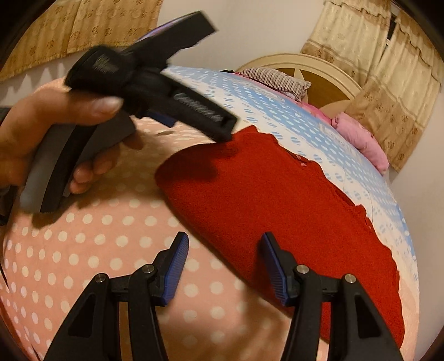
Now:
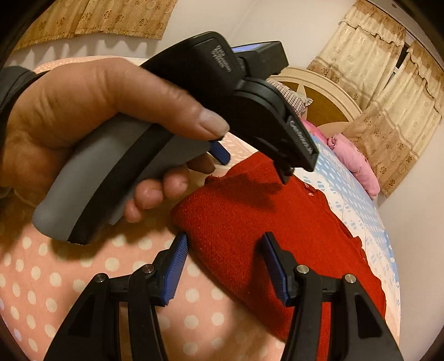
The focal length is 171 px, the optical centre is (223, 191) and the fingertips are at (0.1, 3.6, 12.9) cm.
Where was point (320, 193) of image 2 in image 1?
[314, 163]
